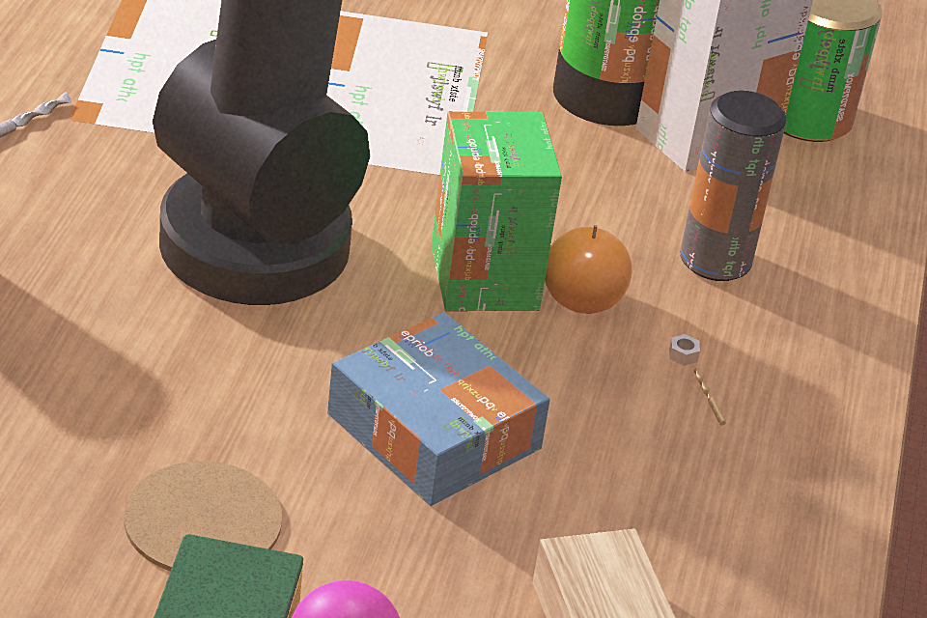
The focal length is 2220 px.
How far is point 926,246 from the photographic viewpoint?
65.10 inches

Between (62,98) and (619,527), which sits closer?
(619,527)

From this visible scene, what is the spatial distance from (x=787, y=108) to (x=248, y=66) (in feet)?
1.623

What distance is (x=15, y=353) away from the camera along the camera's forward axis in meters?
1.451

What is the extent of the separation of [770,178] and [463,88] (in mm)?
310

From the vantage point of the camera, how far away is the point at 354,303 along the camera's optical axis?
152.9 cm

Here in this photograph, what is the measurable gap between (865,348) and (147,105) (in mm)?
569

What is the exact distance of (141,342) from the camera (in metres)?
1.473

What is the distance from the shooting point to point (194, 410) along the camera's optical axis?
1426mm

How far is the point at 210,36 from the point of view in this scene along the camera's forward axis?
177.3 cm

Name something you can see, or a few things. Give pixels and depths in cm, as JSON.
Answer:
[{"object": "nut", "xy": [684, 350], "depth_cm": 151.2}]

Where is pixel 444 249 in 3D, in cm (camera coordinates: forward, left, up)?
(153.2, 1.3, 4.1)

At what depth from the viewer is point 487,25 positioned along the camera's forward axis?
183.1cm

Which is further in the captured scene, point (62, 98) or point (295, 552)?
point (62, 98)

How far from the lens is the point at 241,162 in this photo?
4.741 feet

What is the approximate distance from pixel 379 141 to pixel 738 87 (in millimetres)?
274

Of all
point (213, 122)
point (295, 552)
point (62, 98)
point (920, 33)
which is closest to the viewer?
point (295, 552)

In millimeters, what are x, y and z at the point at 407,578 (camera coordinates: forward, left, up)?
(1330, 34, -162)
